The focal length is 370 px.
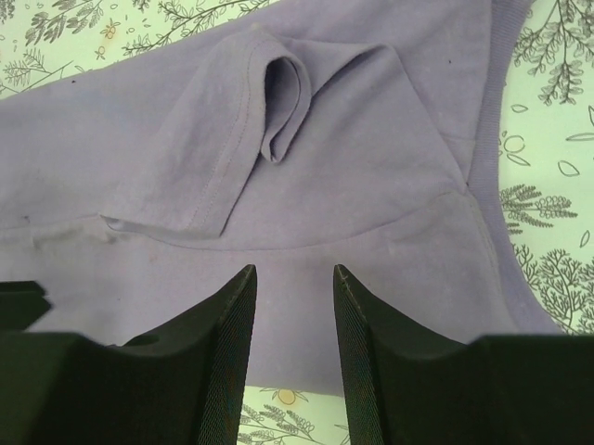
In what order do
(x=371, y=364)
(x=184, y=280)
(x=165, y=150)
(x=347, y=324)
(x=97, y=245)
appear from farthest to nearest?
(x=97, y=245), (x=184, y=280), (x=165, y=150), (x=347, y=324), (x=371, y=364)

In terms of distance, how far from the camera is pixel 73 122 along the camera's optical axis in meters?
0.266

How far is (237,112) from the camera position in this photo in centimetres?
19.1

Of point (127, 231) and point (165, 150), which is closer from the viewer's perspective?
point (165, 150)

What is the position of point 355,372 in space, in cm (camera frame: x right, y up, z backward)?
(1.5, -3.6, -9.1)

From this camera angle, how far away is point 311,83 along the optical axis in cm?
18.2

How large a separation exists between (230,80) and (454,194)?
0.122 m

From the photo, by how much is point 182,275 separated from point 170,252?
18 mm

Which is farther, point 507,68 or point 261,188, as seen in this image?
point 261,188

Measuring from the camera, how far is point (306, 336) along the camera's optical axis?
214mm

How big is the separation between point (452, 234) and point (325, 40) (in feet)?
0.394

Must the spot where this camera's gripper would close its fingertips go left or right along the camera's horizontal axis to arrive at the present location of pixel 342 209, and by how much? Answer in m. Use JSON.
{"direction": "right", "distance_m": 0.025}

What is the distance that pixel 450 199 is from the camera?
6.37 inches

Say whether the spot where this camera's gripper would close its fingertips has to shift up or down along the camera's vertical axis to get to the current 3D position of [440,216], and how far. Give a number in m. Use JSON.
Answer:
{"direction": "up", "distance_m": 0.024}

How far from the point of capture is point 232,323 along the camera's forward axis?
94 mm

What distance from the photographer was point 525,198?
0.165 m

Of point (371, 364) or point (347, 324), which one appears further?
point (347, 324)

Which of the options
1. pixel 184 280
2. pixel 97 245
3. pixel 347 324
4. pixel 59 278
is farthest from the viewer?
pixel 59 278

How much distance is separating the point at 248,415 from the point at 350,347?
17.2cm

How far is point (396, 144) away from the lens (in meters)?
0.174

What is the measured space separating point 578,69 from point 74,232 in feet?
1.053

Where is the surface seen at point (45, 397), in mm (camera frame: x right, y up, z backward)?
(-22, -15, -32)

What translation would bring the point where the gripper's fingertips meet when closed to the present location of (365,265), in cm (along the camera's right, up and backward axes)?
(3.6, -0.1, -3.9)

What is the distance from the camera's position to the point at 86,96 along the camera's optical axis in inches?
10.15

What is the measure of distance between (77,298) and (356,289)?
25.6 cm

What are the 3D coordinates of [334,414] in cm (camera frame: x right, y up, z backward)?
(2.2, -11.1, -21.3)

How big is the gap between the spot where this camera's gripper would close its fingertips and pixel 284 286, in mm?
69
